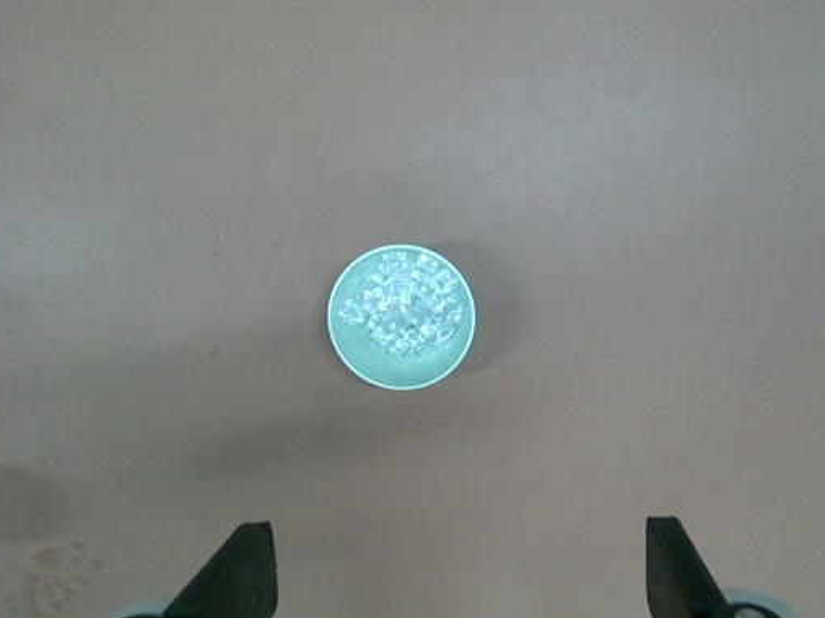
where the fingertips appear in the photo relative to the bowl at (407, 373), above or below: below
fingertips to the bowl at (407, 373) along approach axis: 43.5 cm
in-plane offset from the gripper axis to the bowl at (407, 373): 7.6 cm left, then 5.9 cm down
